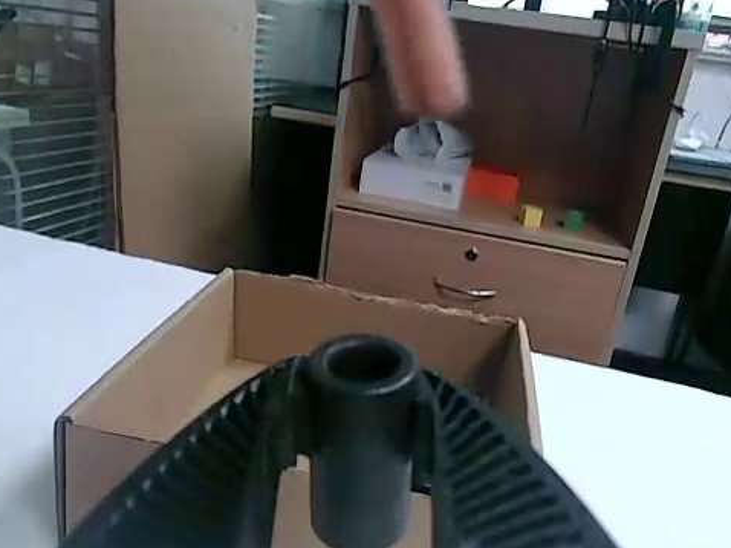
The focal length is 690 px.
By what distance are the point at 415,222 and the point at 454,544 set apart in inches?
37.93

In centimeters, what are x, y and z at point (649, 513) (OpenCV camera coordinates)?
(11.4, 9.6, 28.0)

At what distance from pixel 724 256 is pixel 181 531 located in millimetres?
1558

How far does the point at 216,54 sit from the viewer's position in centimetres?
111.7

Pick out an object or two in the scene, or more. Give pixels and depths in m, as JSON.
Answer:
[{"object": "black sleeve", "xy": [363, 449], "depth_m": 0.112}]

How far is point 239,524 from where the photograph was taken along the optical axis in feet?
0.287

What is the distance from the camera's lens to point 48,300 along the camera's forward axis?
15.35 inches

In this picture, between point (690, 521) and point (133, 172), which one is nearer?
point (690, 521)

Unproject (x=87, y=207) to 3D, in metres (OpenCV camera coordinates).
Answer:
(-0.385, -0.092, 0.962)

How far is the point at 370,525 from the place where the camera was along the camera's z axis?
0.397 ft

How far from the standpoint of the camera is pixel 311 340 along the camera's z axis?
0.342m

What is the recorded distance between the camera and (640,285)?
1542mm

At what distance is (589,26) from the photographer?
3.109 feet

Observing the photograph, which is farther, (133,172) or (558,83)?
(558,83)

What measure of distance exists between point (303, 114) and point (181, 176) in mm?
353

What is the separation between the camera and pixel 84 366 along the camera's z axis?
33.1 cm

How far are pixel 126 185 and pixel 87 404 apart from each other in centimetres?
79.0

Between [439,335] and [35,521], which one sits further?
[439,335]
